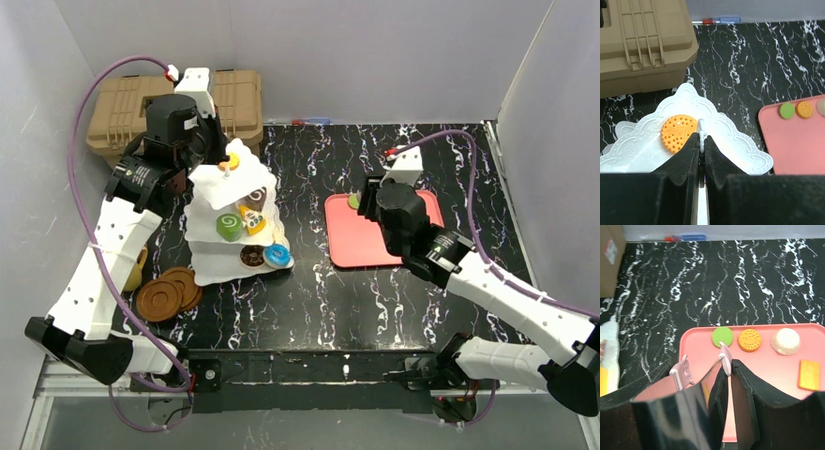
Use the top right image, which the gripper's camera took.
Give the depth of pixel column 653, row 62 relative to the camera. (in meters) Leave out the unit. 0.346
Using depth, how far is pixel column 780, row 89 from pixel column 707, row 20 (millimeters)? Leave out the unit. 303
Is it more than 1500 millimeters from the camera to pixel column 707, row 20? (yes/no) No.
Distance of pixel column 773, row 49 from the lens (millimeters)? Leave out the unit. 629
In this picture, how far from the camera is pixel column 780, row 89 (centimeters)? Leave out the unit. 59.0
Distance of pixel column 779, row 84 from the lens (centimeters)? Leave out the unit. 59.5
